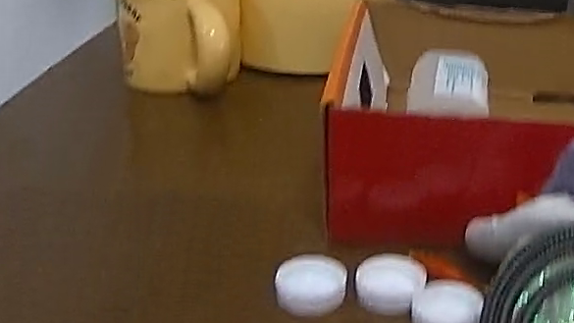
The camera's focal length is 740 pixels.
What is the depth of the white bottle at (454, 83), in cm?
38.9
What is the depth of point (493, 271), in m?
0.331
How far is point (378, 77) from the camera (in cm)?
50.6
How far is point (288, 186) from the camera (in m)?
0.410
